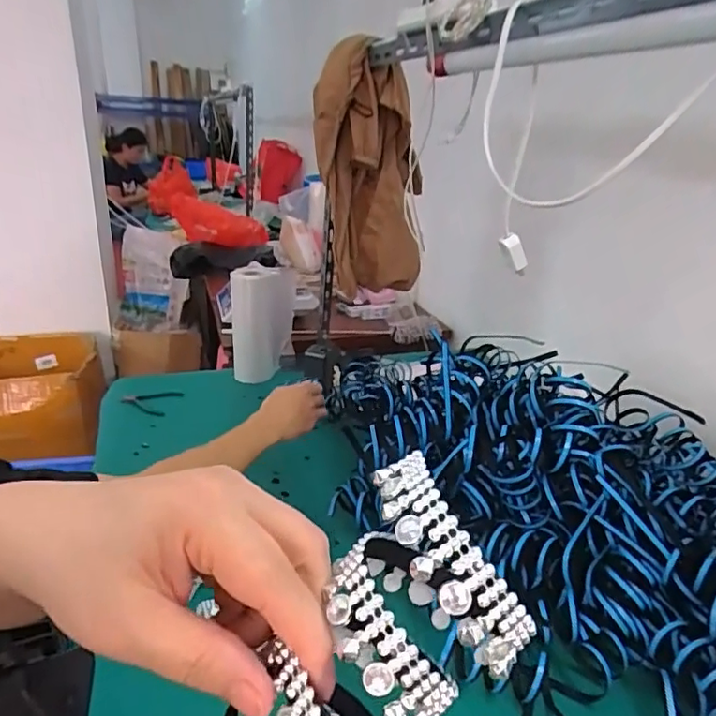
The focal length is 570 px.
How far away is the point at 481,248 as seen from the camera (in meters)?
1.504

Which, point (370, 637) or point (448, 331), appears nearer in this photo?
point (370, 637)

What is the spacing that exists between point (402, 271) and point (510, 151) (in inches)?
16.31

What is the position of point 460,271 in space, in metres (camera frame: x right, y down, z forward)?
(0.298, -0.252, 1.643)

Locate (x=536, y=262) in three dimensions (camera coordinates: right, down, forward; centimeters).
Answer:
(48.3, -25.7, 152.9)

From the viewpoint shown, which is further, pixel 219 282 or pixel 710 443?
pixel 219 282

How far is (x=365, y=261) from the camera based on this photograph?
4.112 ft

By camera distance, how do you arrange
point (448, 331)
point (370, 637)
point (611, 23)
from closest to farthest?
1. point (370, 637)
2. point (611, 23)
3. point (448, 331)

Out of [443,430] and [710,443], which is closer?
[443,430]

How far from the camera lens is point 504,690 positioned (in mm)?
610

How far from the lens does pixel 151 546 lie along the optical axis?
181 millimetres

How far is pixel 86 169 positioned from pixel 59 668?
255.2 centimetres

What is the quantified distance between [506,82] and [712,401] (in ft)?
2.361

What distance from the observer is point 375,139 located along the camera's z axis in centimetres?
107.4

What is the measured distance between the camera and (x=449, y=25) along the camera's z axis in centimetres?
69.7

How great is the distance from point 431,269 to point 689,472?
1.089 meters

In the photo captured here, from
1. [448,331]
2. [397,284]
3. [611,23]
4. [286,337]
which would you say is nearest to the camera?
[611,23]

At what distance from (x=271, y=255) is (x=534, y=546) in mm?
1929

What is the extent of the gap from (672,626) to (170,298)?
261.0 cm

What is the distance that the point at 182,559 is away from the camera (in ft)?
0.600

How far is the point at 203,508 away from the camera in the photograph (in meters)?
0.183

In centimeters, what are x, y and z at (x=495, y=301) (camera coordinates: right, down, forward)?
(39.9, -16.5, 164.4)

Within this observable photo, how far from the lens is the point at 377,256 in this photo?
122.0cm
